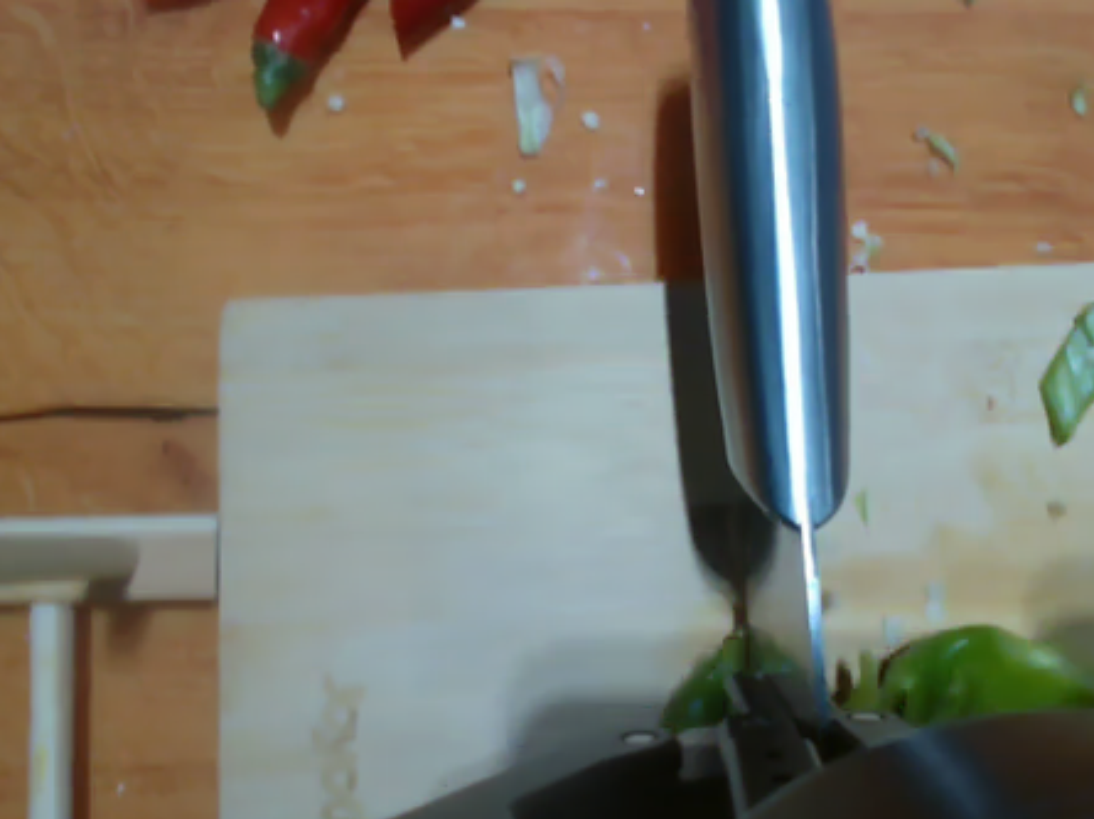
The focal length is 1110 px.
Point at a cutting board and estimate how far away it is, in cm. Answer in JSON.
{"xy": [475, 611], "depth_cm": 24.7}
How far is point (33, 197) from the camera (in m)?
0.275
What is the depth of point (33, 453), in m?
0.269
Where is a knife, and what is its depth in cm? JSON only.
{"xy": [765, 65], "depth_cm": 17.0}
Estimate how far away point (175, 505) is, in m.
0.267
